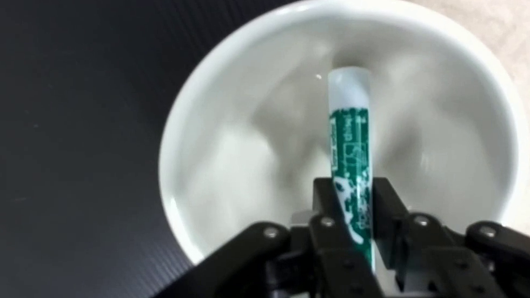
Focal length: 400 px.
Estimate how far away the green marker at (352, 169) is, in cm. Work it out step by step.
Real size ~ 1.6 cm
Opposite edges: (331, 170), (371, 169)
Size in pixels = sqrt((371 - 331)**2 + (170 - 169)**2) = 40 px
Depth = focal length * real size / size in pixels = 400 * 1.6 / 40 = 16.0 cm
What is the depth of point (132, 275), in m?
0.23
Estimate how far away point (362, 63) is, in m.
0.16
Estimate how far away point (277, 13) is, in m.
0.12
